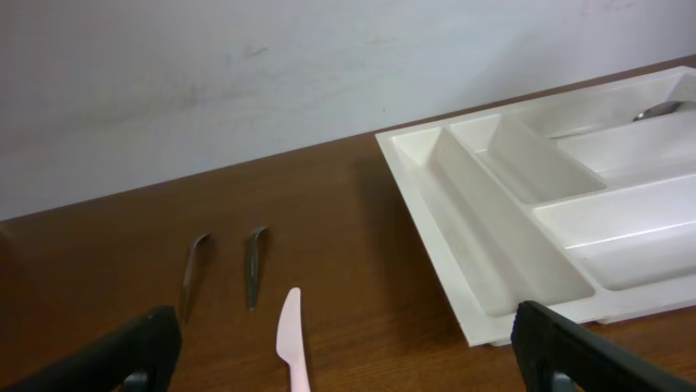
Weighing the surface at (675,254) against the surface at (364,85) for camera distance, the nearer is the surface at (675,254).
The distance of the surface at (675,254) from the surface at (494,351) is about 18.3 cm.
The scene depth at the surface at (588,246) is 31.5 cm.
Between the surface at (594,101) and the surface at (494,351), the one lying at greater depth is the surface at (594,101).
The distance from the camera to the surface at (457,186) is 42.3 cm.
The surface at (457,186) and the surface at (666,82) sit about 33.3 cm from each other.
The z-distance from the camera to the surface at (666,82) is 47.1 cm.
